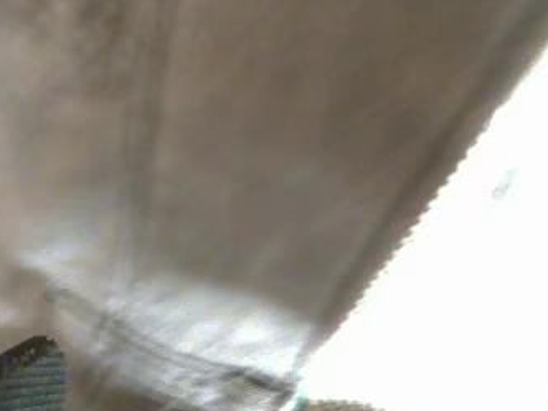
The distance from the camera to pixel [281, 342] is 14.3 cm.
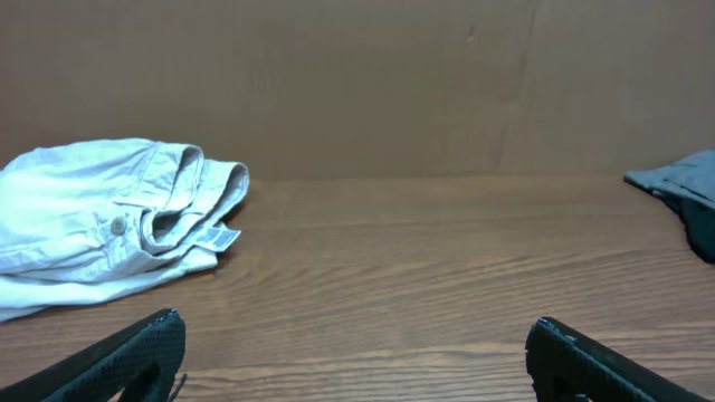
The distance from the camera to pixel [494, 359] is 30.7 cm.
